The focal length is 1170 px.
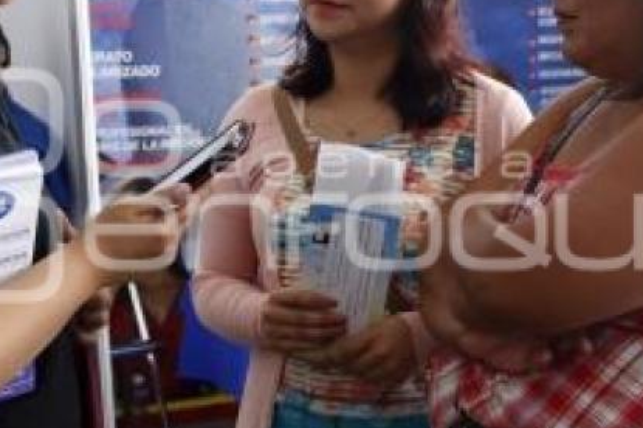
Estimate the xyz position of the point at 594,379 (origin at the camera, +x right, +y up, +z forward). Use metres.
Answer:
(0.25, -0.15, 1.08)

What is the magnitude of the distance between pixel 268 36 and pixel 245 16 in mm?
110

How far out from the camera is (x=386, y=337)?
1.42m

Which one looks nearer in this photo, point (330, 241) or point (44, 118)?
point (330, 241)

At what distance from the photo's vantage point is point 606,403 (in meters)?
1.07

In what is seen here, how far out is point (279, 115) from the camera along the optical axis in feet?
5.24

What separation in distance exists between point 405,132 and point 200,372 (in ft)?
7.31

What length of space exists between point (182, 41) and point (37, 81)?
136 cm

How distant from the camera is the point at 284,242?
1.53 meters

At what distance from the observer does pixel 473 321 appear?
3.76ft

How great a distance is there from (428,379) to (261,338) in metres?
0.23

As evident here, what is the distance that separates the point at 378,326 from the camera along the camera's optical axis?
1.42 metres

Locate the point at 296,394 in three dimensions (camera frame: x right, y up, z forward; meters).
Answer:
(-0.03, -0.23, 1.49)

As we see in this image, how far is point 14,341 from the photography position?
3.09ft

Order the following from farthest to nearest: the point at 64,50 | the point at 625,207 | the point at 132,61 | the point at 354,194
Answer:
the point at 132,61 > the point at 64,50 > the point at 354,194 > the point at 625,207

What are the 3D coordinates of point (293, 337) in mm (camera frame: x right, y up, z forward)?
(-34, -150, 1433)

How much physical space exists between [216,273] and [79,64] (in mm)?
1055

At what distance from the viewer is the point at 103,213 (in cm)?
110

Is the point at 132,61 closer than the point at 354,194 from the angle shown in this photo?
No

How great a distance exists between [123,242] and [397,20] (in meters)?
0.70

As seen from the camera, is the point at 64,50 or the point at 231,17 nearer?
the point at 64,50

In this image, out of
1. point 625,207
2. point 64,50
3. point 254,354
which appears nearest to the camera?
point 625,207

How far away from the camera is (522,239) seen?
1090 mm
